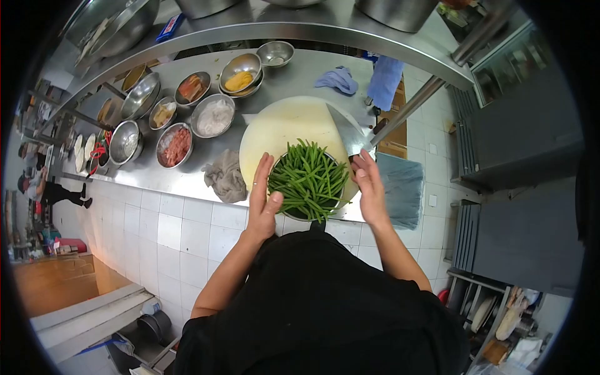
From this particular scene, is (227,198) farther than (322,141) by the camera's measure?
Yes

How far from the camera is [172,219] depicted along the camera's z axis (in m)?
1.34

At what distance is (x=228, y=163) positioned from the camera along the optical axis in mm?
606

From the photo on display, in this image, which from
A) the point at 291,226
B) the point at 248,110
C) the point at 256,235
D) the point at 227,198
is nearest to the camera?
the point at 256,235

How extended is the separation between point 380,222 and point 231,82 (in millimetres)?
640

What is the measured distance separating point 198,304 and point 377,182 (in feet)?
1.50

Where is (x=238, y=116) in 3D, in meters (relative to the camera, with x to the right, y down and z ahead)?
(-0.216, -0.304, 0.642)

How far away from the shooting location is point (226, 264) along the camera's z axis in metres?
0.37

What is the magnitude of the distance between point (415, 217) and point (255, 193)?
0.80 meters

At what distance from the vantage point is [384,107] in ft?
1.74

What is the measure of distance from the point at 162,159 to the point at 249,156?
36.2 cm

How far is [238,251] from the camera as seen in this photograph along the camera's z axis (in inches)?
14.77

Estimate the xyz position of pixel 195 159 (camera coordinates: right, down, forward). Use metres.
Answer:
(-0.367, -0.141, 0.620)

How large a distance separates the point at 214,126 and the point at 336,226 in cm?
114.7

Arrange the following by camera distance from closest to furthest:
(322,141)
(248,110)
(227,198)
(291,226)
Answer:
1. (322,141)
2. (227,198)
3. (248,110)
4. (291,226)

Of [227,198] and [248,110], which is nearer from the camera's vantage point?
[227,198]

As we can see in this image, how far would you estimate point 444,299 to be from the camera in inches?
44.90

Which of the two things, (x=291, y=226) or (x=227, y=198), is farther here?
(x=291, y=226)

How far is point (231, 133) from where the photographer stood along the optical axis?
2.095 ft

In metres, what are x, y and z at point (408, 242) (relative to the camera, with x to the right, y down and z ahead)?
(0.915, 0.363, 1.360)

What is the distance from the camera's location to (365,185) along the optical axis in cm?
34.9

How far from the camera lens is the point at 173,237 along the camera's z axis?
52.25 inches

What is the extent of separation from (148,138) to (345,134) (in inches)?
32.88
